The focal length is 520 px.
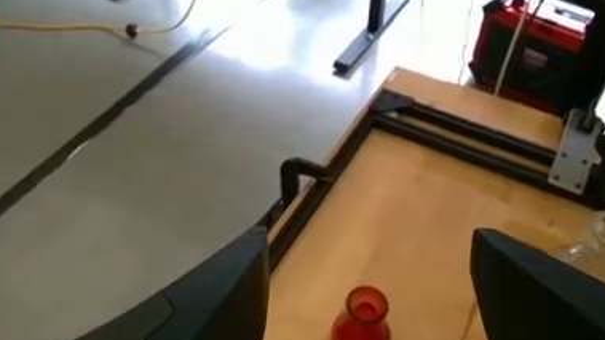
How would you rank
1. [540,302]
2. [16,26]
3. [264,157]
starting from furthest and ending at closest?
[16,26]
[264,157]
[540,302]

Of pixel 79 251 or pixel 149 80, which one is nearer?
pixel 79 251

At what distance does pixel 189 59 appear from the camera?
2356mm

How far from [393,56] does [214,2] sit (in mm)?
998

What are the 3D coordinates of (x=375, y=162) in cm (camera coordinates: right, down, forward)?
(11.2, -1.2, 78.4)

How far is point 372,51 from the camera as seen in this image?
2.380 meters

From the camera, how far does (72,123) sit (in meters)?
2.071

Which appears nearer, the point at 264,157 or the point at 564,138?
the point at 564,138

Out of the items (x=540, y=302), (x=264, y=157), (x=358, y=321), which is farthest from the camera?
(x=264, y=157)

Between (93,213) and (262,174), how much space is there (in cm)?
58.8

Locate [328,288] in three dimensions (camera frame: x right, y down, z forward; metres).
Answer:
(0.032, 0.146, 0.641)

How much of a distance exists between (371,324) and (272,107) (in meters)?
1.680

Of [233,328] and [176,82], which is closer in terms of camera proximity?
[233,328]

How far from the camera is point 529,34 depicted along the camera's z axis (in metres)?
1.863

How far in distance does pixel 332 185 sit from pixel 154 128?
1.459 m

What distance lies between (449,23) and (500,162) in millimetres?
1958

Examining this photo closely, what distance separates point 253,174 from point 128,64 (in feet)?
2.926

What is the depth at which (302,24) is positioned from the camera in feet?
8.338

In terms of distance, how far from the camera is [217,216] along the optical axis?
5.765ft

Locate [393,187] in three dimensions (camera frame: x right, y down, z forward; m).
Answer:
(0.133, 0.025, 0.752)

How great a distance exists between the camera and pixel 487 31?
78.74 inches

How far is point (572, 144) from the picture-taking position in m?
0.776

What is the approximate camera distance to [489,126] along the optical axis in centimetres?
81.5
